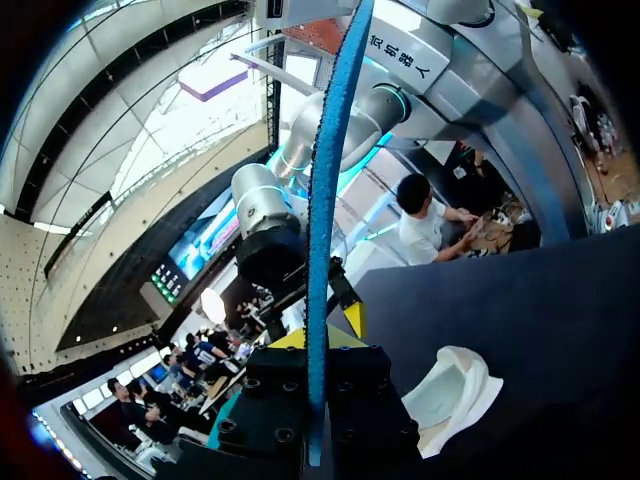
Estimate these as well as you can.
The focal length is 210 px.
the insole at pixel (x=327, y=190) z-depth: 2.3 in
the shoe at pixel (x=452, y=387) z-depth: 7.3 in
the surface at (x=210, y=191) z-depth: 233.3 in
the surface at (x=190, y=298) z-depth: 230.9 in
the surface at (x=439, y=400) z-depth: 7.5 in
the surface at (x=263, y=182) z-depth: 13.9 in
